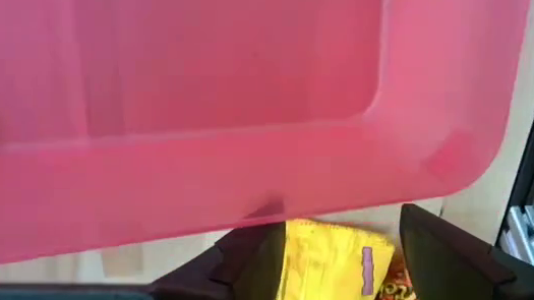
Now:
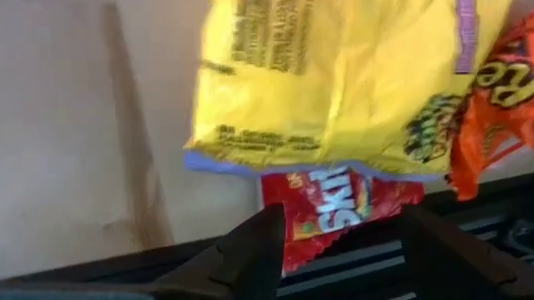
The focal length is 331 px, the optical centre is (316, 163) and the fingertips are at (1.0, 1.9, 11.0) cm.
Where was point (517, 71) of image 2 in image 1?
[402, 289]
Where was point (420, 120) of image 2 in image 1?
out of view
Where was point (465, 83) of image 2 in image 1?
[370, 299]
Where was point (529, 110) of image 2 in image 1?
out of view
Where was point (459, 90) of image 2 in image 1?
out of view
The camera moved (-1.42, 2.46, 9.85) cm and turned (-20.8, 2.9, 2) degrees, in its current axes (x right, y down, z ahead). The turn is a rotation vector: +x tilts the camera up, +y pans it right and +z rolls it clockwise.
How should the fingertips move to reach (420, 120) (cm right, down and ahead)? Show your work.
In image 1: out of view, so can't triangulate
Depth by eye ≈ 9.1 cm
Right of the camera = (x − centre x) × depth / focal length = (420 − 316) × 9.1 / 331 = 2.9 cm
Down from the camera = (y − centre y) × depth / focal length = (120 − 163) × 9.1 / 331 = -1.2 cm
Offset = (right, down, depth) − fingertips = (2.9, -1.2, 9.1) − (1.0, 1.9, 11.0) = (1.9, -3.1, -1.9) cm
Between the fingers? no
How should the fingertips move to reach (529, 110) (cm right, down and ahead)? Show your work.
In image 1: out of view, so can't triangulate
Depth by eye ≈ 9.5 cm
Right of the camera = (x − centre x) × depth / focal length = (529 − 316) × 9.5 / 331 = 6.1 cm
Down from the camera = (y − centre y) × depth / focal length = (110 − 163) × 9.5 / 331 = -1.5 cm
Offset = (right, down, depth) − fingertips = (6.1, -1.5, 9.5) − (1.0, 1.9, 11.0) = (5.1, -3.4, -1.5) cm
Between the fingers? no
